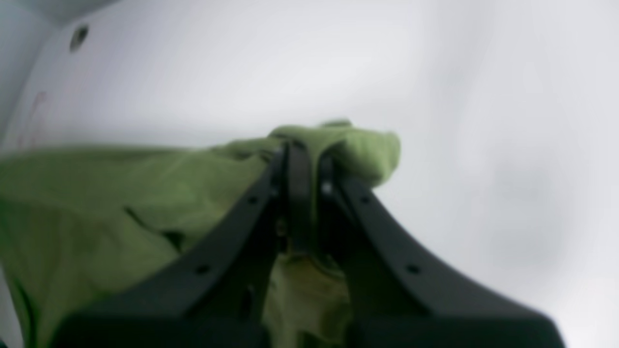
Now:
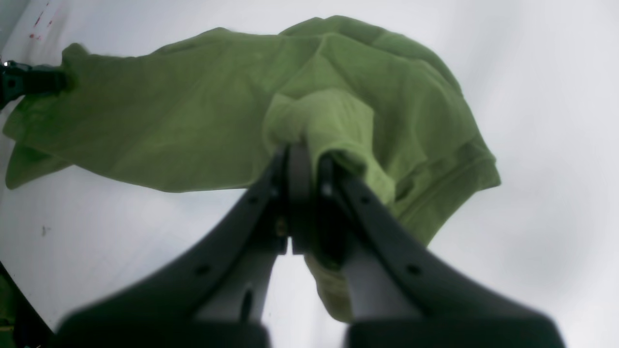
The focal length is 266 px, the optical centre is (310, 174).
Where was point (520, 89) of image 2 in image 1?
[474, 105]
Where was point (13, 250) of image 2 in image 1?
out of view
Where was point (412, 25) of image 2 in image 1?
[358, 72]
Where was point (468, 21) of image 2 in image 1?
[407, 56]
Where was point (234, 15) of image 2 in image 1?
[202, 103]
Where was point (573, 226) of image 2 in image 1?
[573, 229]
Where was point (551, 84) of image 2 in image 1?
[502, 93]
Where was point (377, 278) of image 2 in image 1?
on the gripper
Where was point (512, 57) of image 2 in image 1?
[457, 78]
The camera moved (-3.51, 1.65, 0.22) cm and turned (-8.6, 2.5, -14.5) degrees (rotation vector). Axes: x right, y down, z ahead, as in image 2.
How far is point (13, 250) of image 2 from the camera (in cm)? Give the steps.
In image 1: out of view, so can't triangulate
Estimated depth ~ 37.9 cm
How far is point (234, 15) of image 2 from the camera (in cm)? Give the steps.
In image 1: (202, 103)
Lens distortion: small
Corrected for the turn = (202, 103) rotated by (8.6, -2.5, 14.5) degrees = (209, 28)
Parallax in x = 209 - 234 = -25 px
Pixels from centre = 209 - 310 = -101 px
Depth = (focal length * move right - pixels from centre * move ahead) / parallax = (266 * (-3.51) - (-101) * 0.22) / (-25) = (-933.66 - (-22.22)) / (-25) = -911.44 / (-25) = 36.5 cm
